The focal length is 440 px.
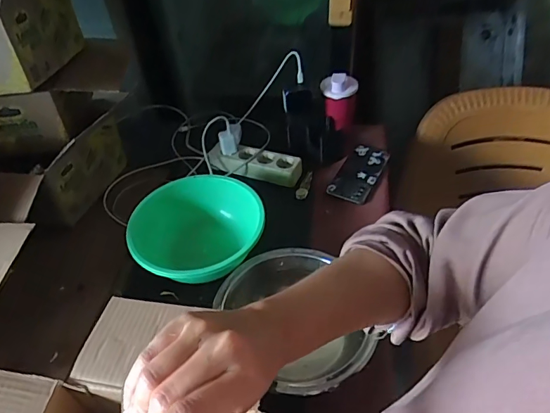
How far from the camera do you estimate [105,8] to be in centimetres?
101.9

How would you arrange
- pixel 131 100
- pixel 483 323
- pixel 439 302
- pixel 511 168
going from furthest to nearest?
pixel 511 168 > pixel 131 100 > pixel 439 302 > pixel 483 323

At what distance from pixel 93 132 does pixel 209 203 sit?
29.3 cm

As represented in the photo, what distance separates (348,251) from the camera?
387mm

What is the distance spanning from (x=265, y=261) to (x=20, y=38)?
53.1cm

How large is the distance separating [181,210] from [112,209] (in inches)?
7.43

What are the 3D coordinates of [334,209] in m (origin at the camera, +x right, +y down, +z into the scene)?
(0.114, 0.006, 0.866)

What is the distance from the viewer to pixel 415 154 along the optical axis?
3.677ft

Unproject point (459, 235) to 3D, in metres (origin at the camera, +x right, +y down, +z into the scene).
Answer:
(0.140, 0.022, 0.348)

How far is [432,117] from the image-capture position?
1.118 meters

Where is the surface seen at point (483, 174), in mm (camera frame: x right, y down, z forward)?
(532, -80, 1175)

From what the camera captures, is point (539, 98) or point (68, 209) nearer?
point (68, 209)

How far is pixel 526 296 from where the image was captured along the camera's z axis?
28.2 cm

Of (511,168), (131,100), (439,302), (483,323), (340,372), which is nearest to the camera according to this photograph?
(483,323)

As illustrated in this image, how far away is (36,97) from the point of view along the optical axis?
0.745 metres

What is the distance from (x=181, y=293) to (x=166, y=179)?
1.035ft

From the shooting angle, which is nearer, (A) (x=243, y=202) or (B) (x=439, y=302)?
(B) (x=439, y=302)

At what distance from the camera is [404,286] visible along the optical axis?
1.187 feet

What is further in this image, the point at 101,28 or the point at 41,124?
the point at 101,28

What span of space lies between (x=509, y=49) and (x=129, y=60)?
4.426 feet

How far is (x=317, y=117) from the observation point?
0.931 meters

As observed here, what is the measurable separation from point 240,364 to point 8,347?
0.607 metres

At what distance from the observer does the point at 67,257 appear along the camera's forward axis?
76.6cm
